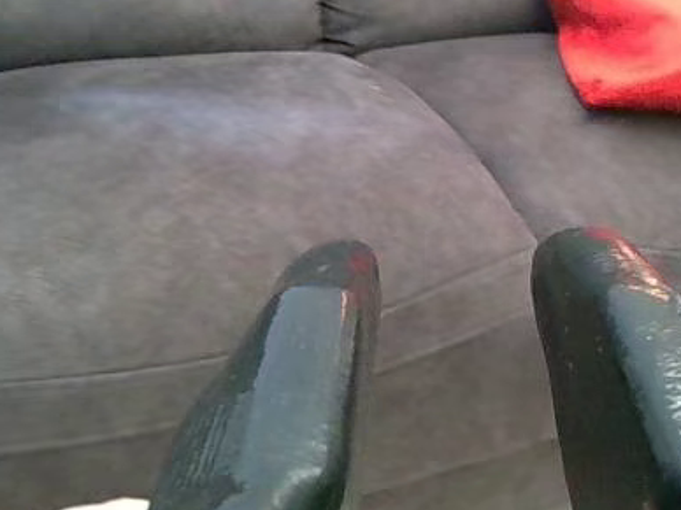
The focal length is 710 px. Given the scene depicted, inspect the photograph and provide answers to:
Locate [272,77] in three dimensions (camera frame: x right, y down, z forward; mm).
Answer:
(-67, -177, 696)

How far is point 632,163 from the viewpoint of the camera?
1.946 ft

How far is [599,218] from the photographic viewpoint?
1.822ft

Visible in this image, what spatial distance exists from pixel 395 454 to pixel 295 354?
0.489 m

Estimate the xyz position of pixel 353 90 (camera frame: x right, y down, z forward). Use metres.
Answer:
(0.013, -0.162, 0.680)

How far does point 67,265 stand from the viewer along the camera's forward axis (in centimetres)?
45.0

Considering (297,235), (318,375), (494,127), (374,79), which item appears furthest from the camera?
(374,79)

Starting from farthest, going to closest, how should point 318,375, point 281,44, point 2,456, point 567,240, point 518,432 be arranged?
point 281,44
point 518,432
point 2,456
point 567,240
point 318,375

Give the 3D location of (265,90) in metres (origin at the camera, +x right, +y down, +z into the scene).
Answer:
(-0.069, -0.155, 0.655)

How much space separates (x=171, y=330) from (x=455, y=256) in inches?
7.96

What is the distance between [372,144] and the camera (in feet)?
1.874

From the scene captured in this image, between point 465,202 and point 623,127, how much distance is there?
19.9cm

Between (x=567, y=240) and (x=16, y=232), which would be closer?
(x=567, y=240)

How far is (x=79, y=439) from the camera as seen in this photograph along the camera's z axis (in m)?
0.439

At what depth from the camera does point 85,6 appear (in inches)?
31.33

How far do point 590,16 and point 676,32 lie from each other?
14.5 cm

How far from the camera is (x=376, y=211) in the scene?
515mm

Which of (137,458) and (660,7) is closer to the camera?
(137,458)

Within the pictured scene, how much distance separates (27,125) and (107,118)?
0.062 metres

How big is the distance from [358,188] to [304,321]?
45.8 centimetres

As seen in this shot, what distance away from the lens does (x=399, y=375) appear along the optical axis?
1.639 feet

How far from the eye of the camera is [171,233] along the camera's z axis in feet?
1.549

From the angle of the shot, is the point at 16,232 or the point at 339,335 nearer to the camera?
the point at 339,335
